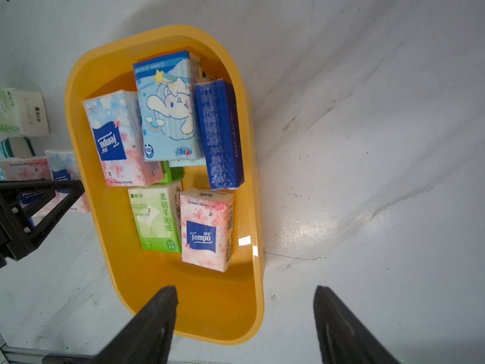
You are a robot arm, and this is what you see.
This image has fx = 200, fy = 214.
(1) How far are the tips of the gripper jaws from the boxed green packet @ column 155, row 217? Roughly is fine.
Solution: 16cm.
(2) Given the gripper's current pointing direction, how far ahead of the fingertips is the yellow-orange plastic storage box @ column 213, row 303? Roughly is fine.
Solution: 8cm.
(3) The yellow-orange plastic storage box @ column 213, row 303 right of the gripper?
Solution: No.
